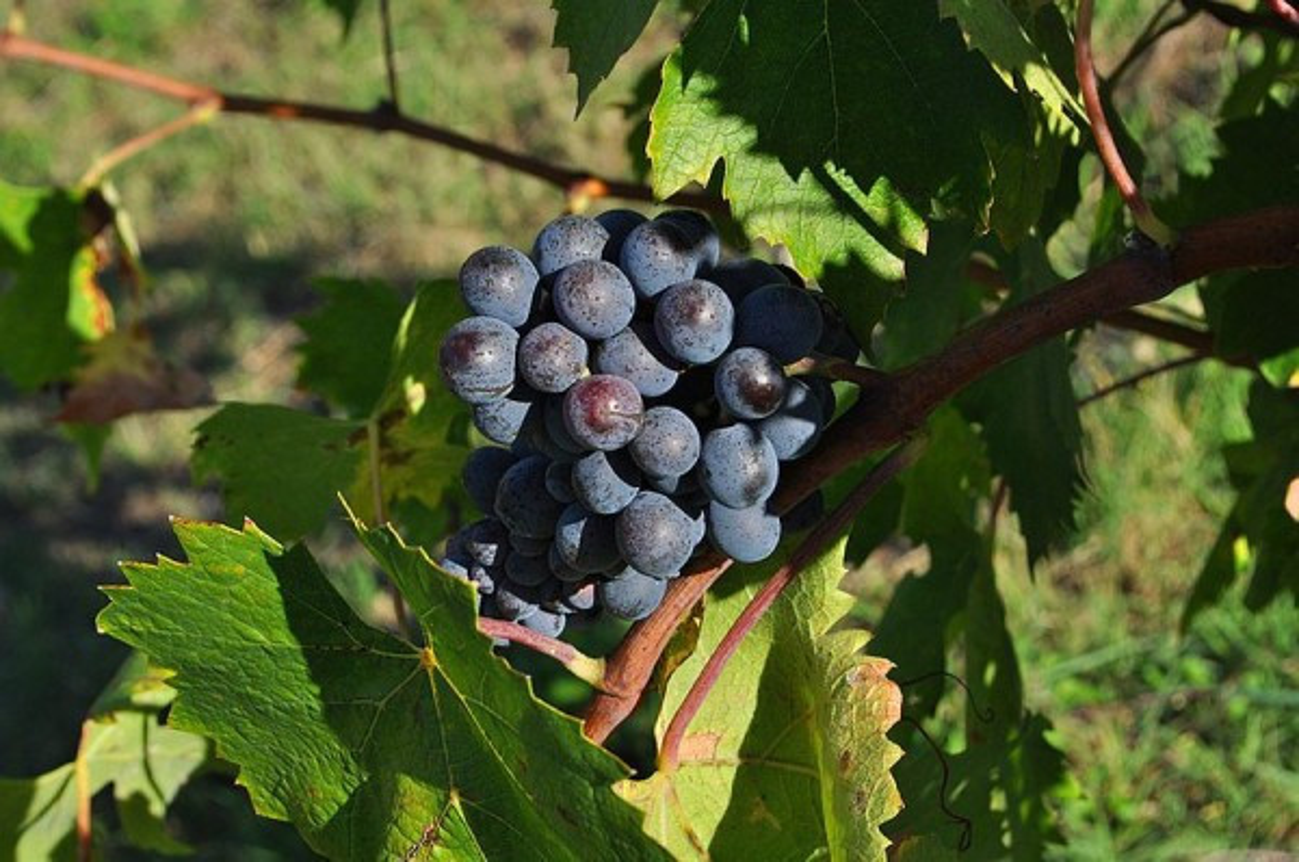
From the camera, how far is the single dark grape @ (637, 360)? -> 17.3 inches
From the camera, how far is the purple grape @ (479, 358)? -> 17.2 inches
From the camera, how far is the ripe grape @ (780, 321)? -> 17.4 inches
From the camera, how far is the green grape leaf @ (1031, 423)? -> 22.4 inches
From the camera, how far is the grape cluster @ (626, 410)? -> 17.1 inches
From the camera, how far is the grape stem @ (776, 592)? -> 18.6 inches
